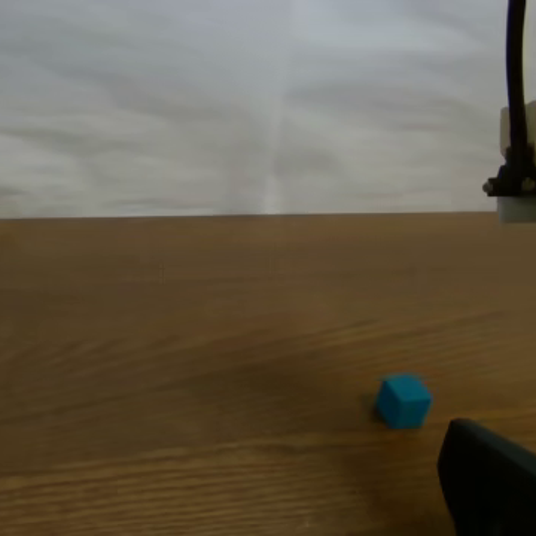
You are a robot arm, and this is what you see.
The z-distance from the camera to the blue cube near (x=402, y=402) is 13.3 in.
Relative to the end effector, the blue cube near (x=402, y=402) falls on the right.
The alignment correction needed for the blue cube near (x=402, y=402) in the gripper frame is 5.0 in right and 6.3 in down.
